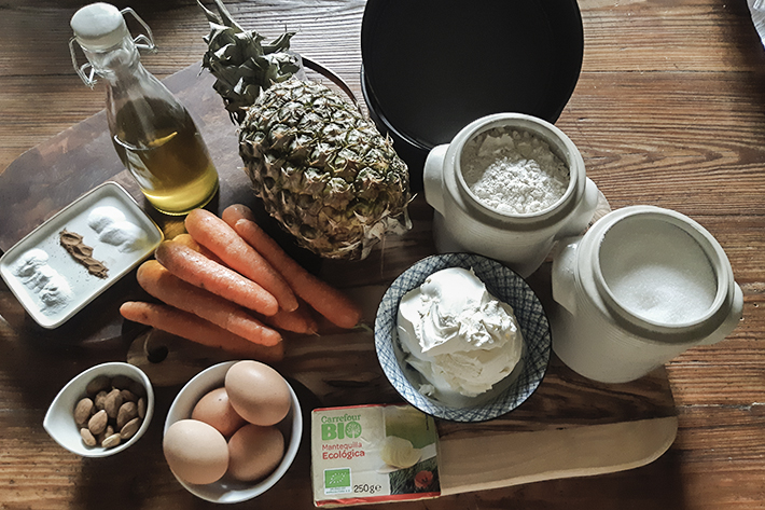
the carrot at 197,329 distance from viewpoint ... 62.4 centimetres
estimated 3D distance, the cream cheese at 458,334 to the blue patterned bowl at 500,290 ... 7.7 centimetres
viewer distance to the white ceramic jar at 639,292 ... 52.6 centimetres
the white bowl with eggs at 228,480 z-depth ... 56.6 centimetres
which nearer the cream cheese at 458,334 vs pixel 409,100 ... The cream cheese at 458,334
the butter package at 373,455 distance from lens ... 56.6 centimetres
